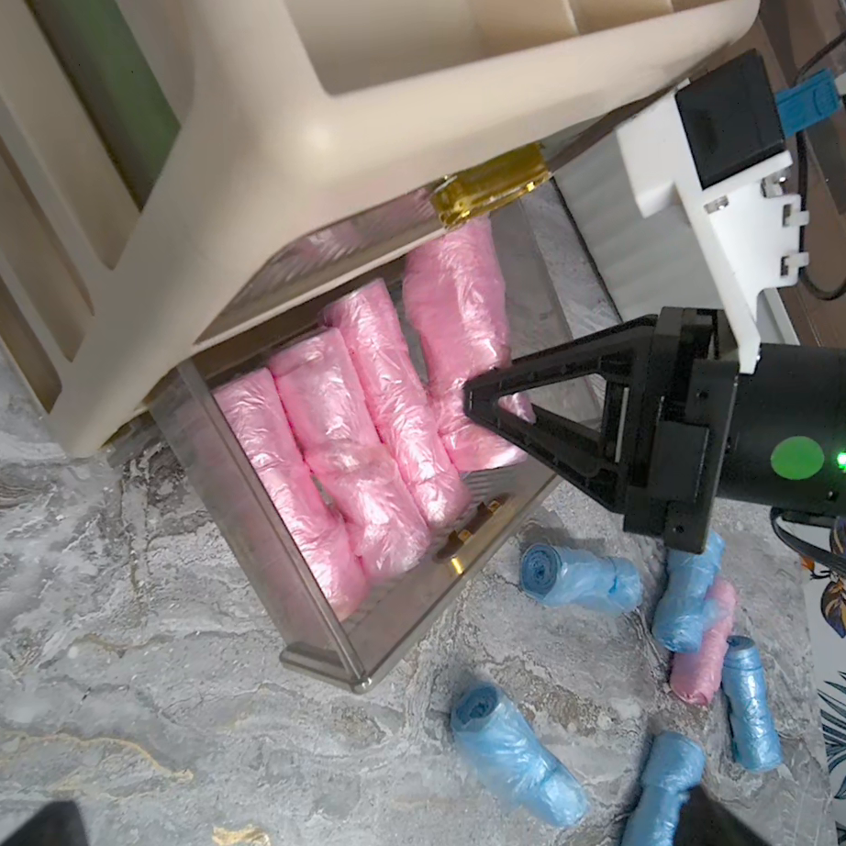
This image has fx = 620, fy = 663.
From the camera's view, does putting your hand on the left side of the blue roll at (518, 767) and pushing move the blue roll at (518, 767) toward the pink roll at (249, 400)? no
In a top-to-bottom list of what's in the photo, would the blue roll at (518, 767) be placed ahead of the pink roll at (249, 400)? no
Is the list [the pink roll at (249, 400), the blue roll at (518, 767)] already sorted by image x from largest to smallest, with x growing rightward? no
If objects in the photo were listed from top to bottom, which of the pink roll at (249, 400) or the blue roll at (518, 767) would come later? the blue roll
